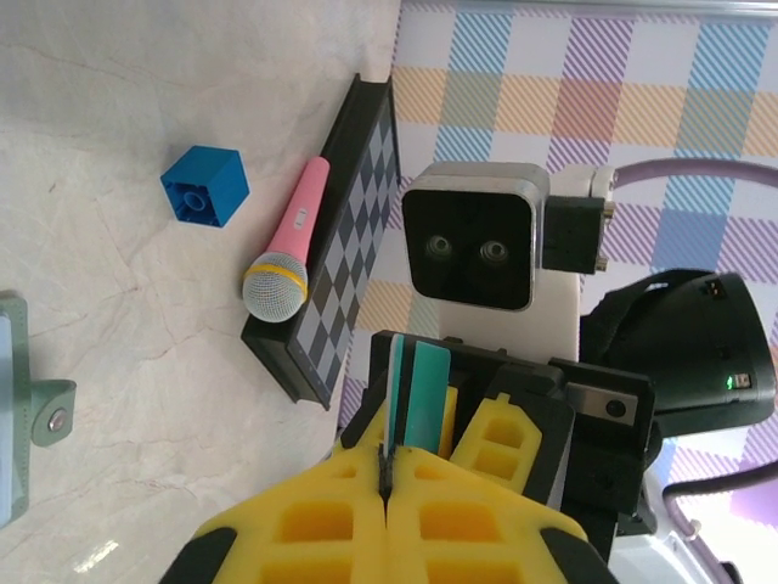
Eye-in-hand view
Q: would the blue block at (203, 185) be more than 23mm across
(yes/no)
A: Yes
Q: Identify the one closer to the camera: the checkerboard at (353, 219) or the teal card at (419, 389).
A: teal card
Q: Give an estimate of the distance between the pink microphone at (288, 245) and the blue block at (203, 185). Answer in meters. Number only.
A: 0.122
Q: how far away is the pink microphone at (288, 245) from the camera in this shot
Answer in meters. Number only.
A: 0.396
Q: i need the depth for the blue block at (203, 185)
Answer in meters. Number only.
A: 0.280
